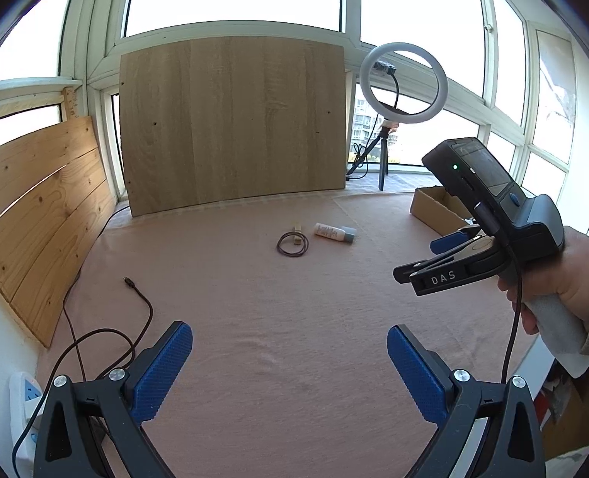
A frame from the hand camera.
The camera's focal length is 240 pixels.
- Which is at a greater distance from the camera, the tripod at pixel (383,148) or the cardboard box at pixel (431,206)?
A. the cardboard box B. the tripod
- B
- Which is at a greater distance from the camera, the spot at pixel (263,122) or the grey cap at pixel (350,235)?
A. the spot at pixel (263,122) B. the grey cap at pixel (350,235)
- A
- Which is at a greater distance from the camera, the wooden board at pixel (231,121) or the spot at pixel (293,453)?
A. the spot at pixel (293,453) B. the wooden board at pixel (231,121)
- B
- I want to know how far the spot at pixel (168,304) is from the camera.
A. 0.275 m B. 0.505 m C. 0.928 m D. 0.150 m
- A
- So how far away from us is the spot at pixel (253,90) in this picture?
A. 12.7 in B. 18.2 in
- B
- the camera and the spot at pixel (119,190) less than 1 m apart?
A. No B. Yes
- B
